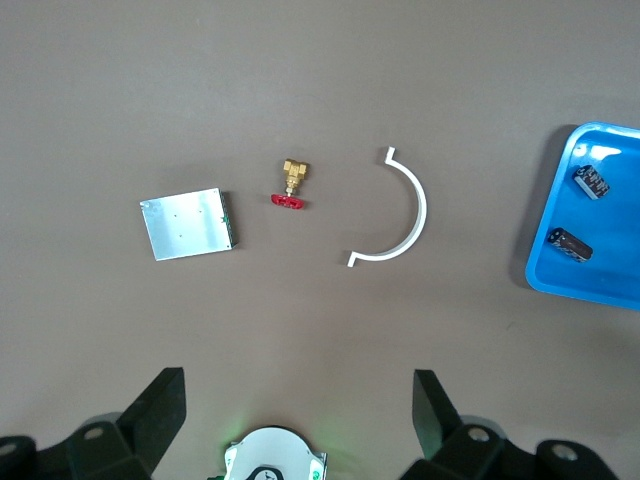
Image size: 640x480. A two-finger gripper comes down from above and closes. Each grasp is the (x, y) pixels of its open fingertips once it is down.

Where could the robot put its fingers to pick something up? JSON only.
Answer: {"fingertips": [[286, 210], [291, 188]]}

